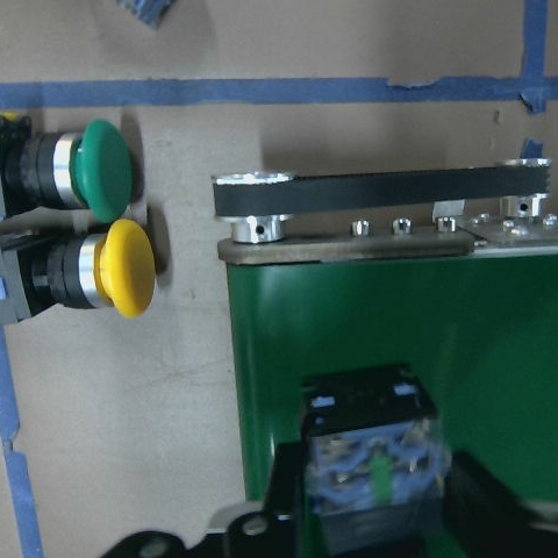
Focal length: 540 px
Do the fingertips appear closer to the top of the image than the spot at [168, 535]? yes
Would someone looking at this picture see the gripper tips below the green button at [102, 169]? yes
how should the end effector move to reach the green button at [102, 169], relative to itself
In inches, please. 3.9 inches to the left, 3.7 inches up, 2.0 inches forward
